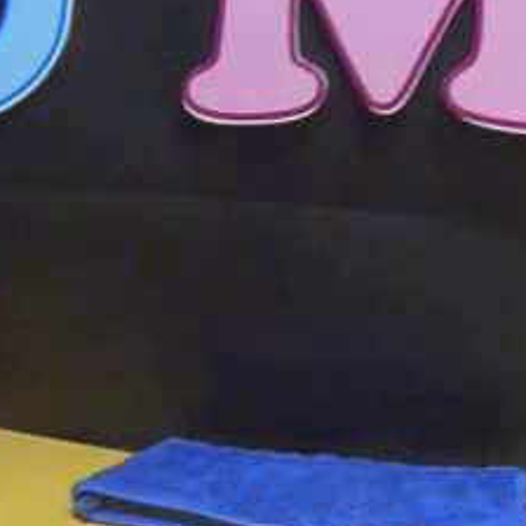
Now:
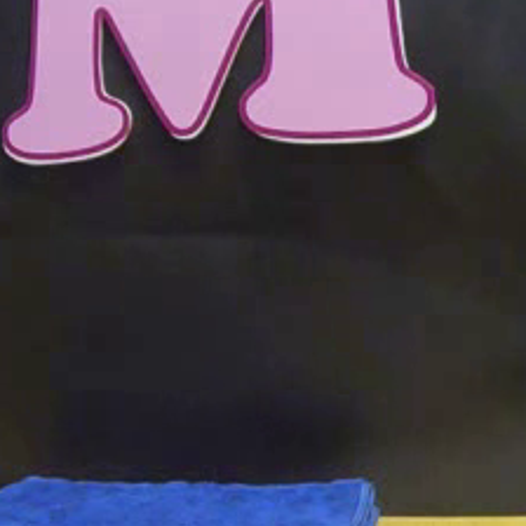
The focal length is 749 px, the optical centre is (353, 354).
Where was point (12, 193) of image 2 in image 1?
[187, 152]
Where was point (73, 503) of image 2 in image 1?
[227, 474]
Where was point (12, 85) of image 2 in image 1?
[197, 39]
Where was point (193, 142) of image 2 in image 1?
[391, 117]
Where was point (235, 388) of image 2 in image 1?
[408, 369]
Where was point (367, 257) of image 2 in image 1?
out of view
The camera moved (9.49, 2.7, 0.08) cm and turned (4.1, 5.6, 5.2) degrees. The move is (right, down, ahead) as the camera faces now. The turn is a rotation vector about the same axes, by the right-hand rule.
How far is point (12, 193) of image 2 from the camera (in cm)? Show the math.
Match in image 1: (187, 152)
Lens distortion: too large to triangulate
Estimated depth ≈ 65.0 cm
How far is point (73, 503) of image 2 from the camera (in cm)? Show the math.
Match in image 1: (227, 474)
Lens distortion: too large to triangulate
Estimated depth ≈ 65.4 cm
